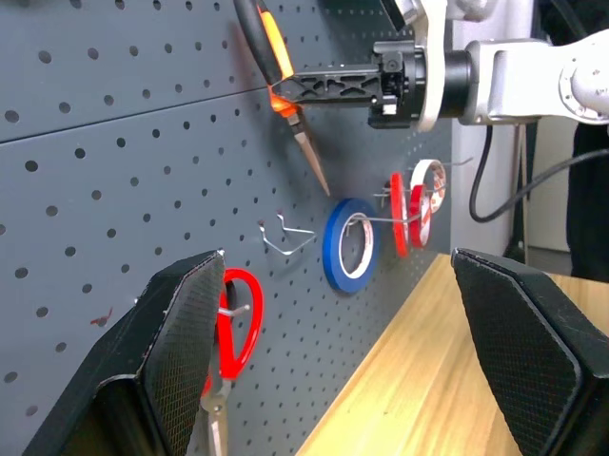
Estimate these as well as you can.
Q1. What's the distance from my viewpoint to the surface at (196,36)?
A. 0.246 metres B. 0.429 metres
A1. A.

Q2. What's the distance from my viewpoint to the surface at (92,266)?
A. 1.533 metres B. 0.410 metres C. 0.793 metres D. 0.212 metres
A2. D.

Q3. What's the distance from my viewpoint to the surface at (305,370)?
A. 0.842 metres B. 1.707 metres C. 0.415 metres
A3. C.

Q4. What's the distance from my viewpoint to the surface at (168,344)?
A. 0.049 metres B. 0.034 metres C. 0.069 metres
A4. C.

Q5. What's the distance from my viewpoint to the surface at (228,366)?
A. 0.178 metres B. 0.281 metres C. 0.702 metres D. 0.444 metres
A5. B.

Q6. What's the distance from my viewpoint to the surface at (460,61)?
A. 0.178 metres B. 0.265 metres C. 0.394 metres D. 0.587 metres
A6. B.

